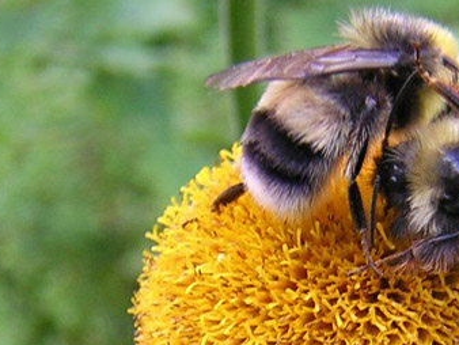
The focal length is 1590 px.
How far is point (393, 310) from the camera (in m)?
0.10
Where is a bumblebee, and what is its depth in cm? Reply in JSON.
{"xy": [338, 107], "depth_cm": 9.3}
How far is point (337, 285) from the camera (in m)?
0.10
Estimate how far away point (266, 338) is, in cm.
9.6
